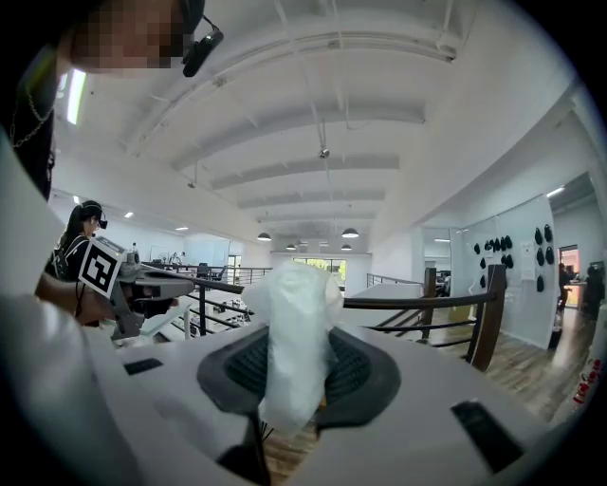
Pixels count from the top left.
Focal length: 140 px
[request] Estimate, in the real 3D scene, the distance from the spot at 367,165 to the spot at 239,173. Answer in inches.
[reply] Close to 133.1 in.
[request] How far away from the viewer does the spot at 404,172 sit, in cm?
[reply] It's roughly 258.7 cm from the lens.
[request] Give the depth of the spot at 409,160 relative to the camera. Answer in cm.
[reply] I'd estimate 227.8 cm.
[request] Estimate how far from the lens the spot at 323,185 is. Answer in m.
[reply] It's about 4.134 m away.
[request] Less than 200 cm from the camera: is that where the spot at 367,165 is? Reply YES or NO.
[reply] NO
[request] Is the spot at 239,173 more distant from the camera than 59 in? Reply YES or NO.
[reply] YES
